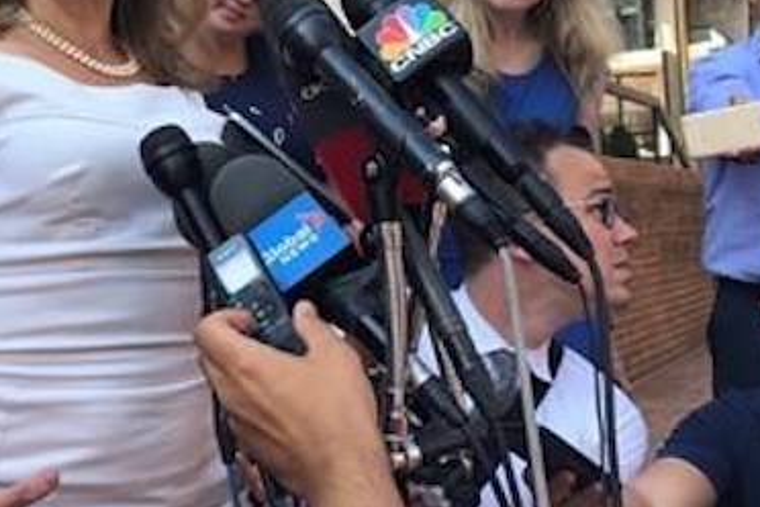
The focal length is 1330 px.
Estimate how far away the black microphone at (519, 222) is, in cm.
142.9
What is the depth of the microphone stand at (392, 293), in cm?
132.6
